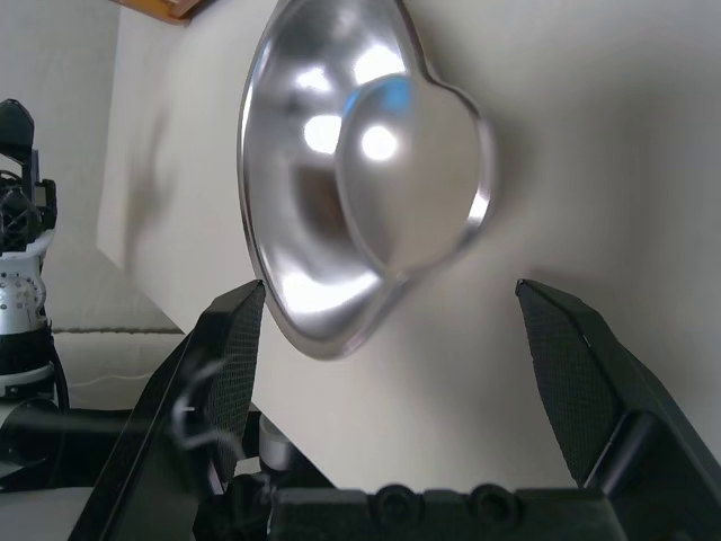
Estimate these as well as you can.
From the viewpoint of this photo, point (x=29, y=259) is 42.6 cm away.
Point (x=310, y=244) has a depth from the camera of 20.5 cm.
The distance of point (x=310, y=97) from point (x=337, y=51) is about 3.3 cm.
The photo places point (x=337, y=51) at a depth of 16.7 cm.
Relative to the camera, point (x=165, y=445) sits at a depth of 6.5 cm.
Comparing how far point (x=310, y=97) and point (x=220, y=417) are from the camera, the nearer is point (x=220, y=417).
